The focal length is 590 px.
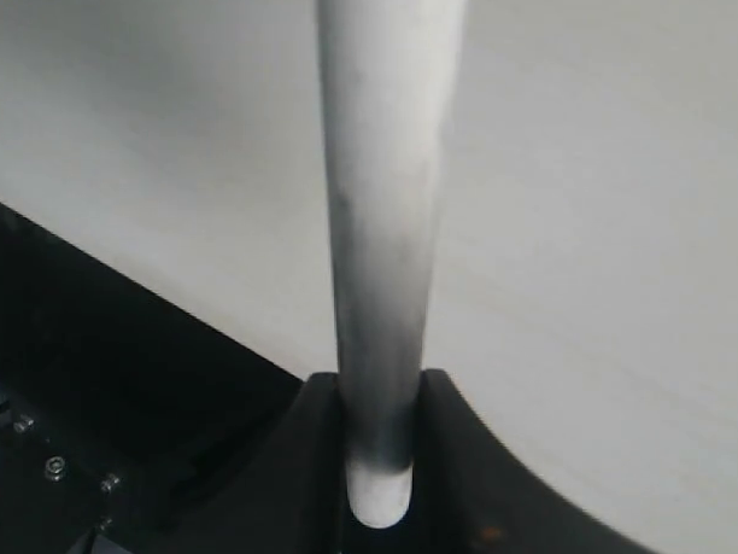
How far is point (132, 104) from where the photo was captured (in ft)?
0.66

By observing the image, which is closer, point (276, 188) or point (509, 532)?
point (509, 532)

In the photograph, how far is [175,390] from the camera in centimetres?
27.9

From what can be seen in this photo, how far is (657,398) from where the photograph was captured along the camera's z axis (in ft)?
0.58

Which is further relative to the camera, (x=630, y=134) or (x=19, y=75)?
(x=19, y=75)

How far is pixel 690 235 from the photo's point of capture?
5.93 inches

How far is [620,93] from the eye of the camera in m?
0.14

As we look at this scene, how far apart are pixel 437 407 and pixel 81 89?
0.18 m

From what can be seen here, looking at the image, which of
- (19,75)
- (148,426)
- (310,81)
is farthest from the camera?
(148,426)

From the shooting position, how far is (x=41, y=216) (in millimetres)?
249

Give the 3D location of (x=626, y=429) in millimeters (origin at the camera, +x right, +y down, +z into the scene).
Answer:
(79, 47, 187)

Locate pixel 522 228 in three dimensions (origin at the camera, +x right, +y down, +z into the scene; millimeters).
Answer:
(43, -14, 167)

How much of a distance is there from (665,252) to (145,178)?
17.2 centimetres

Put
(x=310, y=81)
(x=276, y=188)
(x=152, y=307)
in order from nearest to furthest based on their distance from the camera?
1. (x=310, y=81)
2. (x=276, y=188)
3. (x=152, y=307)

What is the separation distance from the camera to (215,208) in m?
0.21

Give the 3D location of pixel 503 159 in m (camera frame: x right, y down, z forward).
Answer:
(0.036, -0.032, 0.160)

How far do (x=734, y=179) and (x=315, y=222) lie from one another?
11.7 centimetres

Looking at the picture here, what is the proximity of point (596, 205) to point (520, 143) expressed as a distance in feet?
0.09

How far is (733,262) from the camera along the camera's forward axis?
150 mm

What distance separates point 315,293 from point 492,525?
14.8 cm

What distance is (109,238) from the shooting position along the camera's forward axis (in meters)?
0.24

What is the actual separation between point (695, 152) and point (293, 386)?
0.535 ft

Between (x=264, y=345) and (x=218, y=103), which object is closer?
(x=218, y=103)
